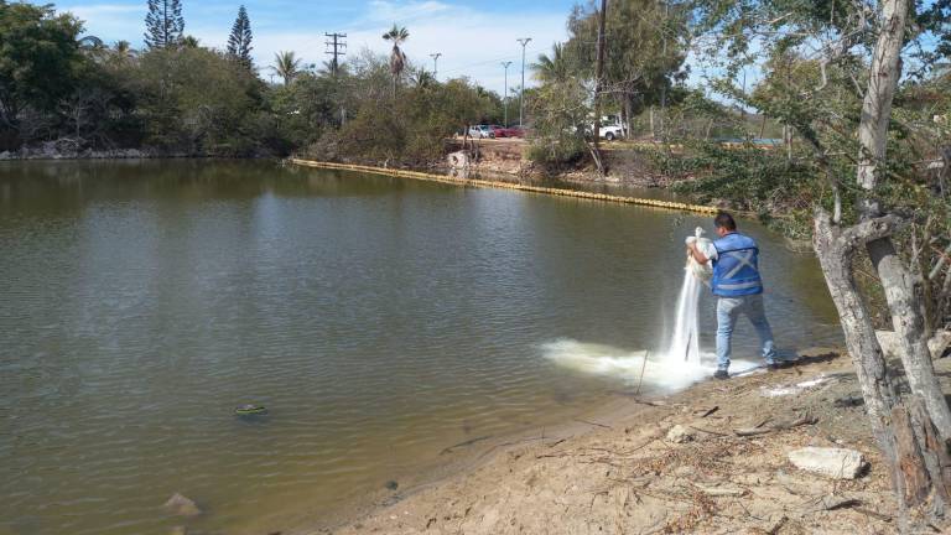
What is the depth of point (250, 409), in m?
8.102
